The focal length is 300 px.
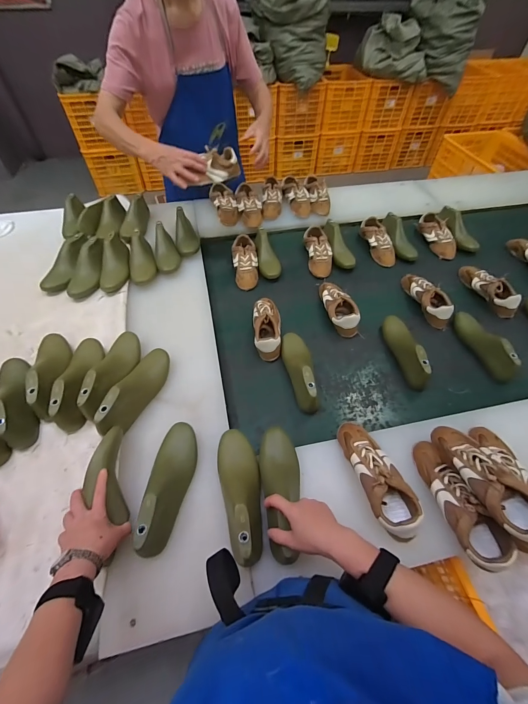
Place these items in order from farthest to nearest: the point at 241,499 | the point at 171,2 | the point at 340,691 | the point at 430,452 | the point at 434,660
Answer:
1. the point at 171,2
2. the point at 430,452
3. the point at 241,499
4. the point at 434,660
5. the point at 340,691

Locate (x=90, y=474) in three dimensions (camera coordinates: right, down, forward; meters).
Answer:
(-0.309, 0.219, 0.535)

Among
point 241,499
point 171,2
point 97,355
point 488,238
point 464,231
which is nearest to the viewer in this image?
point 241,499

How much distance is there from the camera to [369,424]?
72.3 cm

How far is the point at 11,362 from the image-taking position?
2.369ft

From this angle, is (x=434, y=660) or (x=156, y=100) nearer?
(x=434, y=660)

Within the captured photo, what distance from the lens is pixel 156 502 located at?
50.6 centimetres

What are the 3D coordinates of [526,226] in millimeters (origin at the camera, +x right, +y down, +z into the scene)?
(1133, -541, 1290)

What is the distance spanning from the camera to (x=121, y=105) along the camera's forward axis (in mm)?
904

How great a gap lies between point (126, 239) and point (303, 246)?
628 millimetres

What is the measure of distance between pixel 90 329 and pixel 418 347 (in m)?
0.863

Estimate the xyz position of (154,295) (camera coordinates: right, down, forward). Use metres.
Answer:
(-0.333, -0.173, 0.910)

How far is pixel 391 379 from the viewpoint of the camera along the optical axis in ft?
2.609

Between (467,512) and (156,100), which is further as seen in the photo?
(156,100)

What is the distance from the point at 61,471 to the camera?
59.4cm

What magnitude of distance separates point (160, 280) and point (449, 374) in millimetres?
891

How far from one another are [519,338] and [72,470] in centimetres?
123.1

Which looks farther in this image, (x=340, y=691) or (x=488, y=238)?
(x=488, y=238)

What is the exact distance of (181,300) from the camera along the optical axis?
2.961 feet

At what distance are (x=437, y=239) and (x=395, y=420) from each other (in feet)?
2.590

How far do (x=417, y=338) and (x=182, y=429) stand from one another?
710mm

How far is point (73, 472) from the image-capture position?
0.600 meters

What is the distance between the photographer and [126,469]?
592mm
